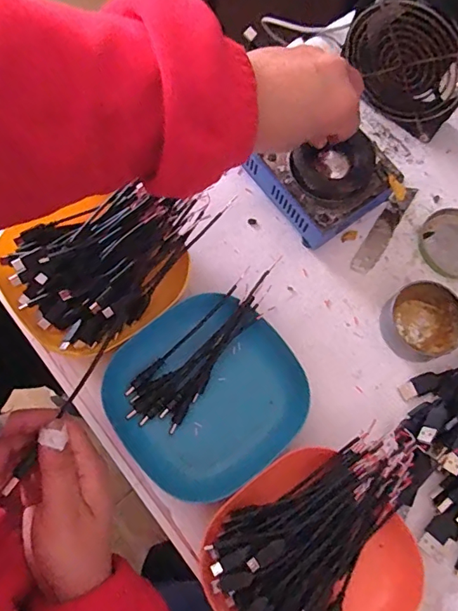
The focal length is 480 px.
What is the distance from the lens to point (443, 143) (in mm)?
477

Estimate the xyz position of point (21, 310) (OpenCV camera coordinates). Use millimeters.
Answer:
(-166, 4, 383)

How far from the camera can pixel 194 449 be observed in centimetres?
37.3

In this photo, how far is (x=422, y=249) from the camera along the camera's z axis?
443 millimetres

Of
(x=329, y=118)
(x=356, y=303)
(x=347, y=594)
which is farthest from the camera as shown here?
(x=356, y=303)

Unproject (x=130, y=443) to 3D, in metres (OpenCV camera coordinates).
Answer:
(-0.076, 0.106, 0.370)

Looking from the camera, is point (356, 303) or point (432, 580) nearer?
point (432, 580)

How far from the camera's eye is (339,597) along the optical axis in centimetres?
34.2

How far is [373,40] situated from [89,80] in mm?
292

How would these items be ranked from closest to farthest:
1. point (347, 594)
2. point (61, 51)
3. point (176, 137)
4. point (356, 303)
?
point (61, 51), point (176, 137), point (347, 594), point (356, 303)

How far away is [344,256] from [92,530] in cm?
29.7

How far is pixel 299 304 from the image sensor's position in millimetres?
418

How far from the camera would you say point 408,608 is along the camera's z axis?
0.325 meters

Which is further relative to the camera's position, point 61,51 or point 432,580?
point 432,580

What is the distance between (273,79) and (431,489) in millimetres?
322

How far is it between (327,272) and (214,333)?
0.396 feet

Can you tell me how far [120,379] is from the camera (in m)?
0.373

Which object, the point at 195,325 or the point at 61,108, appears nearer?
the point at 61,108

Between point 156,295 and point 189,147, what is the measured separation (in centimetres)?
14.7

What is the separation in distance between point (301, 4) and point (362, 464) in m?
0.621

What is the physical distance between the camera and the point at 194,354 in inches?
15.14

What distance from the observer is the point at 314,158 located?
401 mm

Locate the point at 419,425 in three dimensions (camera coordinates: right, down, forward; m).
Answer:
(0.150, 0.094, 0.378)
